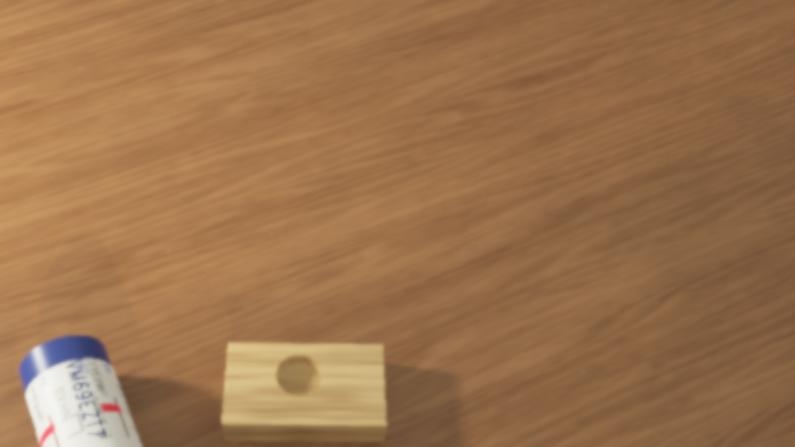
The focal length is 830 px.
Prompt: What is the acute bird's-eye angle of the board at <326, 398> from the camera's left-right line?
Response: 3 degrees

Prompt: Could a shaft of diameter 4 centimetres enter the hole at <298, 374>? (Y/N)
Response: N

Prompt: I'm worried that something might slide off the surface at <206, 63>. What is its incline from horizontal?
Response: 0 degrees

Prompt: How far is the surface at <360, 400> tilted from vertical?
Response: 90 degrees

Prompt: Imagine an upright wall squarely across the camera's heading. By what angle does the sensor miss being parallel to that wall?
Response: 50 degrees

